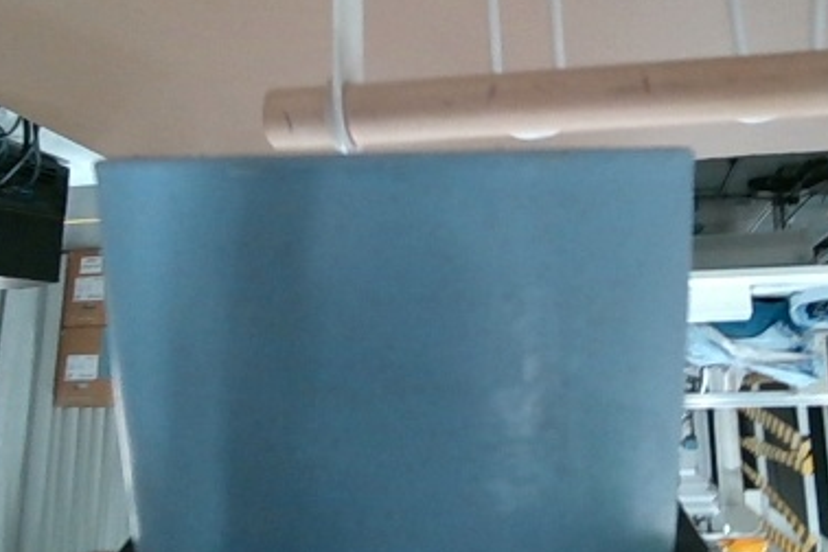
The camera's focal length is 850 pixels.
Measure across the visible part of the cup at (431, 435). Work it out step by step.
Real span ≈ 6.3 cm
Edge pixels: (128, 435), (675, 435)
Apparent span = 675 − 128 = 547 px
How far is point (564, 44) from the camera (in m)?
0.57
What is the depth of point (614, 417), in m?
0.09
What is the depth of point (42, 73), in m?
0.60
